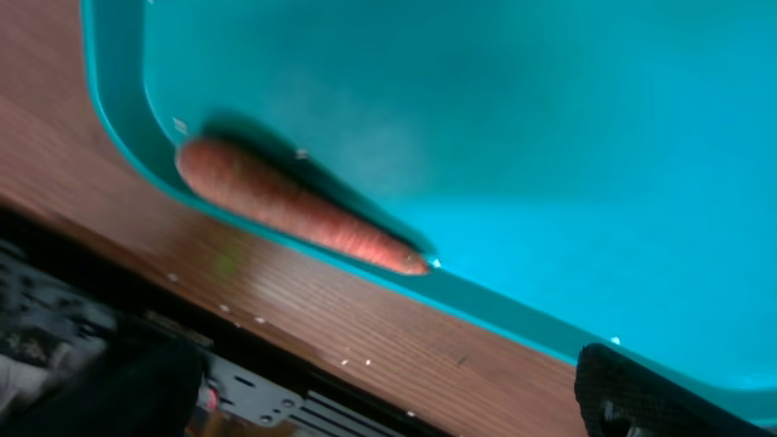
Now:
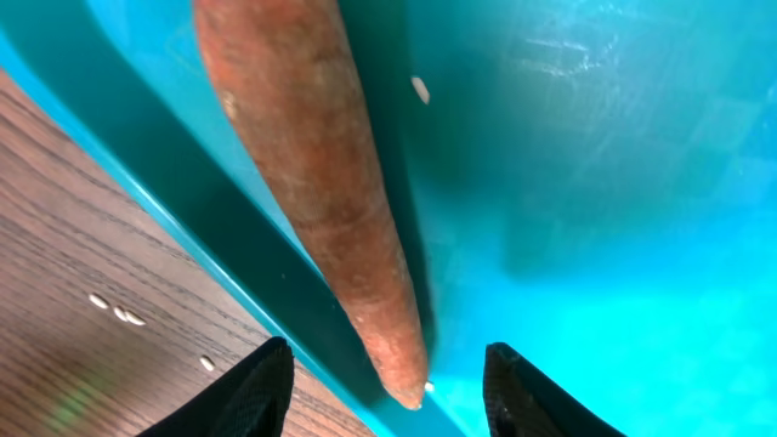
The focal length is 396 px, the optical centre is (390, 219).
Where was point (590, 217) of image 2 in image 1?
[531, 54]
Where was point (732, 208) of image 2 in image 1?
[646, 25]
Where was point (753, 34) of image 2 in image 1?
out of view
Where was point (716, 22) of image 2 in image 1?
out of view
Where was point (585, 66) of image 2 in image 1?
out of view
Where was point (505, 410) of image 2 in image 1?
on the gripper
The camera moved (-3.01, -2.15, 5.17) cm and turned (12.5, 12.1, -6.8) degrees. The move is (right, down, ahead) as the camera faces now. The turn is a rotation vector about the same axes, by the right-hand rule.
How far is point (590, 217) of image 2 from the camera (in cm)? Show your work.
Match in image 1: (531, 54)
Lens distortion: small
With the camera's turn undone = (531, 54) rotated by (-12.5, -12.1, 6.8) degrees = (448, 165)
Shift in x = 448 - 590 = -142 px
Pixels from centre = 448 - 390 = 58 px
Depth = (focal length * move right - pixels from centre * move ahead) / shift = (396 * (-3.01) - 58 * 5.17) / (-142) = (-1191.96 - 299.86) / (-142) = -1491.82 / (-142) = 10.5 cm
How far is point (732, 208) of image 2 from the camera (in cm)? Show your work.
Match in image 1: (646, 25)
Lens distortion: small
With the camera's turn undone = (646, 25) rotated by (-12.5, -12.1, 6.8) degrees = (541, 158)
Shift in x = 541 - 732 = -191 px
Pixels from centre = 541 - 390 = 151 px
Depth = (focal length * move right - pixels from centre * move ahead) / shift = (396 * (-3.01) - 151 * 5.17) / (-191) = (-1191.96 - 780.67) / (-191) = -1972.63 / (-191) = 10.3 cm
